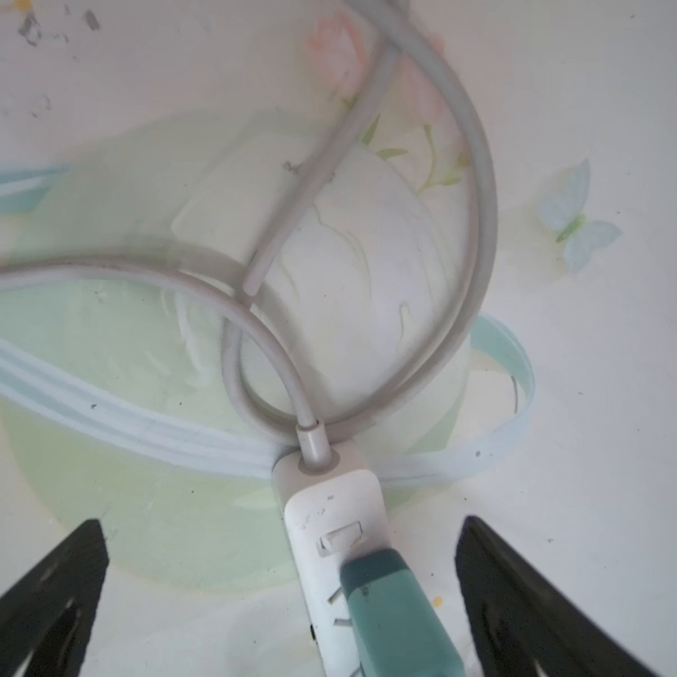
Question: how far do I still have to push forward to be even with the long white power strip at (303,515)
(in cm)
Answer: 3.8 cm in the pointing direction.

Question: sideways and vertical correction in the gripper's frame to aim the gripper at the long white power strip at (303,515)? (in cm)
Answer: Move 0.7 cm right and 3.9 cm down.

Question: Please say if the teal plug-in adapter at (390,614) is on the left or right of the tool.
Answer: It's right for the teal plug-in adapter at (390,614).

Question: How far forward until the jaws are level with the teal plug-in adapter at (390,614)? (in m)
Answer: 0.012 m along the approach axis.

